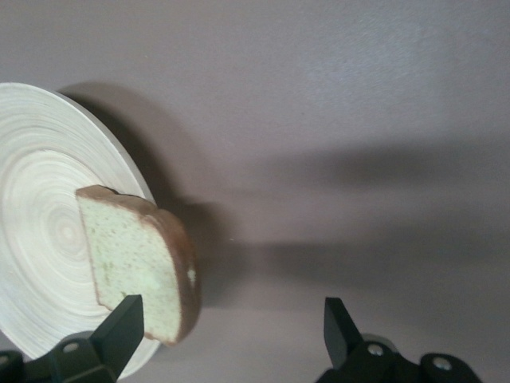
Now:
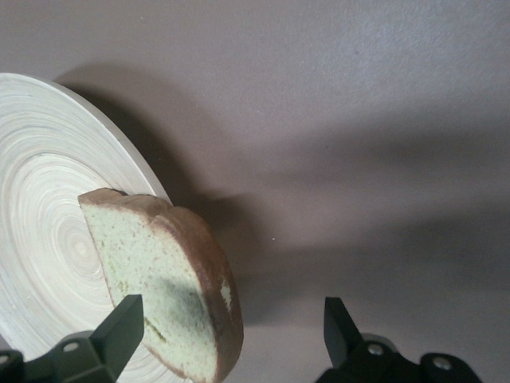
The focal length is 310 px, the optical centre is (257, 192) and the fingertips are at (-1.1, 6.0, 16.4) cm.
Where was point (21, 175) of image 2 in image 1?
[21, 165]
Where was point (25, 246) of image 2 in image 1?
[13, 226]
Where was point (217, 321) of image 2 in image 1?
[184, 294]
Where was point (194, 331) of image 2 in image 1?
[165, 301]
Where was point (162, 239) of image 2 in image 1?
[148, 232]
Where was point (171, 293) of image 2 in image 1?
[150, 272]
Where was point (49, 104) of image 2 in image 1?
[61, 114]
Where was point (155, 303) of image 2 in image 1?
[135, 280]
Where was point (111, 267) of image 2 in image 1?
[97, 250]
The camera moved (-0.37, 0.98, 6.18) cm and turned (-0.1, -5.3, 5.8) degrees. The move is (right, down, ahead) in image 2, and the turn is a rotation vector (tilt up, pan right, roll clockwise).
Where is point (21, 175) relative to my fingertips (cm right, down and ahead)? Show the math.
In image 1: (21, 165)
Lens distortion: small
Corrected for the turn = (21, 165) rotated by (0.1, 5.3, -5.8) degrees = (62, 187)
Disparity in x = 62 - 21 = 41 px
Pixels from centre = 62 - 257 = -195 px
Depth = (focal length * move right - pixels from centre * move ahead) / disparity = (310 * (-0.37) - (-195) * 6.18) / 41 = (-114.7 - (-1205.1)) / 41 = 1090.4 / 41 = 26.6 cm
Right of the camera ≈ -20.4 cm
Down from the camera ≈ -1.5 cm
From the fingertips = (right, down, depth) - fingertips = (-20.4, -1.5, 26.6) - (-1.1, 6.0, 16.4) = (-19.3, -7.5, 10.2) cm
Between the fingers? no
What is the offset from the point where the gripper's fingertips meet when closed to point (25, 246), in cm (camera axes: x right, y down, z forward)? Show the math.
In image 1: (13, 226)
Lens distortion: small
Corrected for the turn = (13, 226) rotated by (0.1, 5.3, -5.8) degrees = (61, 245)
Disparity in x = 61 - 25 = 36 px
Pixels from centre = 61 - 257 = -196 px
Depth = (focal length * move right - pixels from centre * move ahead) / disparity = (310 * (-0.37) - (-196) * 6.18) / 36 = (-114.7 - (-1211.28)) / 36 = 1096.58 / 36 = 30.5 cm
Right of the camera ≈ -23.1 cm
Down from the camera ≈ 5.3 cm
From the fingertips = (right, down, depth) - fingertips = (-23.1, 5.3, 30.5) - (-1.1, 6.0, 16.4) = (-22.0, -0.7, 14.1) cm
Between the fingers? no
